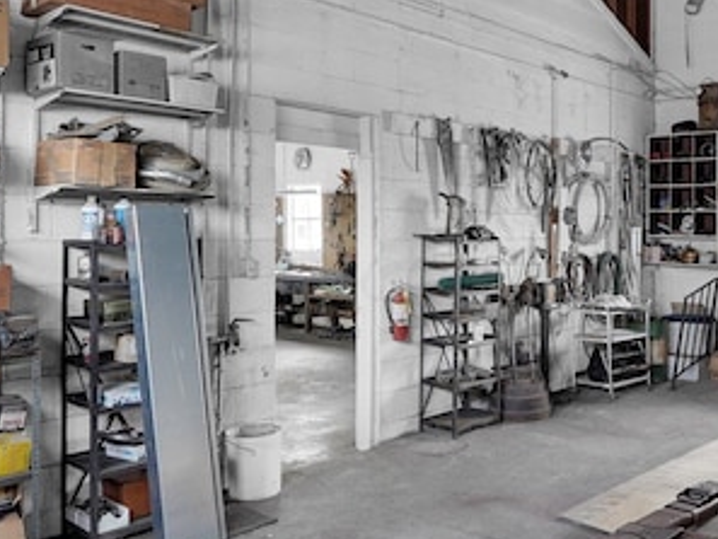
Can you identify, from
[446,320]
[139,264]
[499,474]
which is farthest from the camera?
[446,320]

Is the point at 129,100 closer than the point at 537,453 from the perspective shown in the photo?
Yes

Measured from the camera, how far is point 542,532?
3732 millimetres

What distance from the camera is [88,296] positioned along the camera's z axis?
394cm

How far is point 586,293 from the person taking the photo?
24.2 ft

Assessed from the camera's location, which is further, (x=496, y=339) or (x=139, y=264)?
(x=496, y=339)

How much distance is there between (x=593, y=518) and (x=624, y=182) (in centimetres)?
495

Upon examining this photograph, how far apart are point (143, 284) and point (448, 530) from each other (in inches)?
72.0

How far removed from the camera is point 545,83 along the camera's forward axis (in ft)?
23.1

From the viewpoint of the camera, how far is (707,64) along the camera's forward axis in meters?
8.10

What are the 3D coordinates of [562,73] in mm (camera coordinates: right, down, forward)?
(1886, -1807, 7200)

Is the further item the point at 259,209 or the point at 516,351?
the point at 516,351

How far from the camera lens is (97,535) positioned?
3743 millimetres

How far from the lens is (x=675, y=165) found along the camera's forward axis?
8.24 metres

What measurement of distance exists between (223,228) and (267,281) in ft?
1.35

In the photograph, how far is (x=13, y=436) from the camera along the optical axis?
11.1ft

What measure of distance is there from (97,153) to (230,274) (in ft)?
3.79

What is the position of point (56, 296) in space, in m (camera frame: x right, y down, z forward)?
(-1.40, 0.13, 4.03)

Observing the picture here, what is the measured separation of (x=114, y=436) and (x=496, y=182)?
3.70 meters

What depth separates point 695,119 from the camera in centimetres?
818

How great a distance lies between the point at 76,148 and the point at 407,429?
3.05 m

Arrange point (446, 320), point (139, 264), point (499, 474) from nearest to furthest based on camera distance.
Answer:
1. point (139, 264)
2. point (499, 474)
3. point (446, 320)

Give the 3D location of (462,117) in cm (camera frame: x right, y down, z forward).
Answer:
(84, -120, 624)
